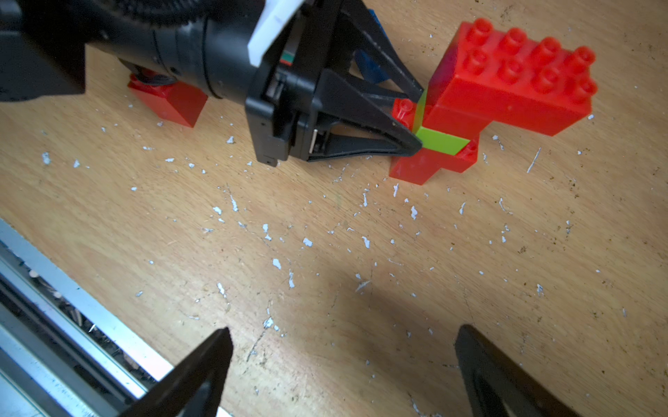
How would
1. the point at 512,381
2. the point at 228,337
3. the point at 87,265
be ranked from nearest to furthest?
the point at 512,381
the point at 228,337
the point at 87,265

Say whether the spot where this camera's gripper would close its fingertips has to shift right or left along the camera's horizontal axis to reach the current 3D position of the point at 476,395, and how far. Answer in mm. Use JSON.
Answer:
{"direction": "right", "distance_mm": 48}

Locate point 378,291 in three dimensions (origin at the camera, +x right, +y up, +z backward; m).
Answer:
(0.033, -0.064, -0.192)

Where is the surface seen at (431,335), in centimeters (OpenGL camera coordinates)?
(7.5, -9.6, -18.7)

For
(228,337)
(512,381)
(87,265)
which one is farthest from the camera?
(87,265)

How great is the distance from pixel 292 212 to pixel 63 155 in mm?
202

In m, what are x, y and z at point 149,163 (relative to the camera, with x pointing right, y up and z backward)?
(-0.165, 0.035, -0.204)

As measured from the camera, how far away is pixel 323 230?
20.0 cm

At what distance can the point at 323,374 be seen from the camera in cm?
17.6

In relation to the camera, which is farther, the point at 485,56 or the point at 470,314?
the point at 470,314

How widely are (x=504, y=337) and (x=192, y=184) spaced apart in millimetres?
286

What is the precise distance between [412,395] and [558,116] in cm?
19.2

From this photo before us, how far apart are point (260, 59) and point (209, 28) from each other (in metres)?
0.031

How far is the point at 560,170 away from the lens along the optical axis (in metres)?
0.227

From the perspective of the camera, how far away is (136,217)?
193mm

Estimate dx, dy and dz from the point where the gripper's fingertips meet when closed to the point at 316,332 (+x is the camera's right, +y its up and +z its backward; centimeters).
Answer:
(-1.7, -4.1, -8.7)

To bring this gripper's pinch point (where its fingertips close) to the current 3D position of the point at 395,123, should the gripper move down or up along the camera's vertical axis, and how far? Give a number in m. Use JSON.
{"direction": "up", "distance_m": 0.098}

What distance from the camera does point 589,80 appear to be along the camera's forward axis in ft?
0.339

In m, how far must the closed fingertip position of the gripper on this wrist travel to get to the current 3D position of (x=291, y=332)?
0.101

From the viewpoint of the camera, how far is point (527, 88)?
0.352 ft

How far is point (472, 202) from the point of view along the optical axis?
21.4 centimetres

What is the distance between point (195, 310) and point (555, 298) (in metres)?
0.296

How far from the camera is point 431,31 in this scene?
25.6cm

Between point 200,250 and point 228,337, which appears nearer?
point 228,337

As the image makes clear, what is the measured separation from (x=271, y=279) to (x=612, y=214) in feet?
1.042

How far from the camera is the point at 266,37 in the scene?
0.339 feet
